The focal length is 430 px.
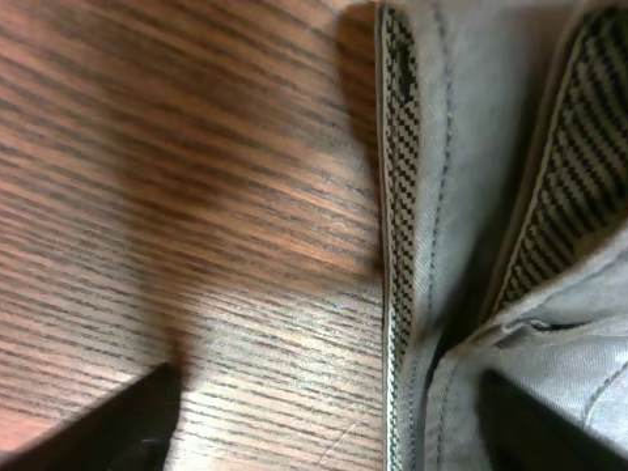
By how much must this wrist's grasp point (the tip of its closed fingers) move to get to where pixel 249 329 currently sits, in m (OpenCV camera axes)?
(-0.018, -0.013, 0.002)

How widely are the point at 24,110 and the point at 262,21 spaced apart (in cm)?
4.6

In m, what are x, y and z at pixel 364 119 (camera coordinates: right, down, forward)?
(0.010, -0.022, 0.081)

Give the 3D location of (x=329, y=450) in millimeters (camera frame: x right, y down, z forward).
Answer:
(4, 57, 112)

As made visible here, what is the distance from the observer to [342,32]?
75 mm

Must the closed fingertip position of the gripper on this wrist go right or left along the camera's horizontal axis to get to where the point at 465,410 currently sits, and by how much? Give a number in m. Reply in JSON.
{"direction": "right", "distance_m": 0.034}

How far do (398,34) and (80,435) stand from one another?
8.0cm

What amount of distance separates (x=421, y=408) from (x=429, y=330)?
2.4cm

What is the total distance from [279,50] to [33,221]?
59mm

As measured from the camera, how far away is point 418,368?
0.324 feet

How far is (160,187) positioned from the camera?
0.277ft

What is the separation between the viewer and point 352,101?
8.0cm

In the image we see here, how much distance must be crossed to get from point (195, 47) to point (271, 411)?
0.273 ft

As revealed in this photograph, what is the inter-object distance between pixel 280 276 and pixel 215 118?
3.5cm

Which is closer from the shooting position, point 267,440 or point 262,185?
point 262,185

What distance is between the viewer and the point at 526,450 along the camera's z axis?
0.069 meters

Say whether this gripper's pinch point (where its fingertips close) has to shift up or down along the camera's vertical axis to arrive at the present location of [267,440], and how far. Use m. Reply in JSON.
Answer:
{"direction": "down", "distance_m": 0.019}

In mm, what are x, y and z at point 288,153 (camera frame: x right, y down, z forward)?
(-5, -16, 83)

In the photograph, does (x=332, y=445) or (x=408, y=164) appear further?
(x=332, y=445)

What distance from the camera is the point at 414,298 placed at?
0.297 ft

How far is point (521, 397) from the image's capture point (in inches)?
2.96

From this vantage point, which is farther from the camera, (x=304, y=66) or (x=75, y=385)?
(x=75, y=385)

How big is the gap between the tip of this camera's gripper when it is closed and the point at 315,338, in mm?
11

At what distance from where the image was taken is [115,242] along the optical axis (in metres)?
0.089

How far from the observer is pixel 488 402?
85 millimetres
